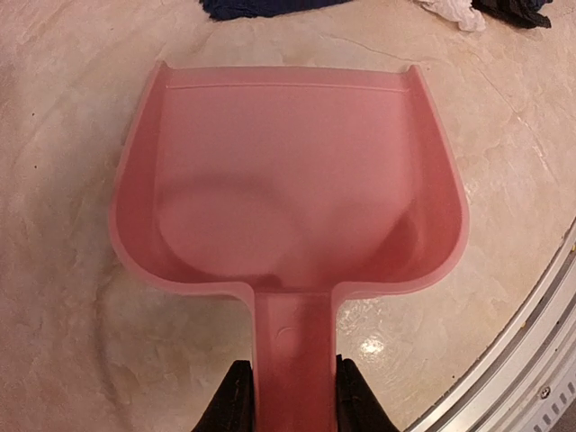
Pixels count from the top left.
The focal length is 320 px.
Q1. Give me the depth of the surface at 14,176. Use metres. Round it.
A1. Roughly 0.15 metres from the viewpoint.

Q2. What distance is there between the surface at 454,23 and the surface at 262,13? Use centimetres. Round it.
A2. Best guess: 13 centimetres.

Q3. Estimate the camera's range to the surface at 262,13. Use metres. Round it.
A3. Close to 0.16 metres.

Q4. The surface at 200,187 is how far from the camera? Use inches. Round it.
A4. About 6 inches.

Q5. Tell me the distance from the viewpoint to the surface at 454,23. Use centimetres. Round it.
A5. That's 17 centimetres.

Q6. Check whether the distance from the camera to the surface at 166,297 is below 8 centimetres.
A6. No

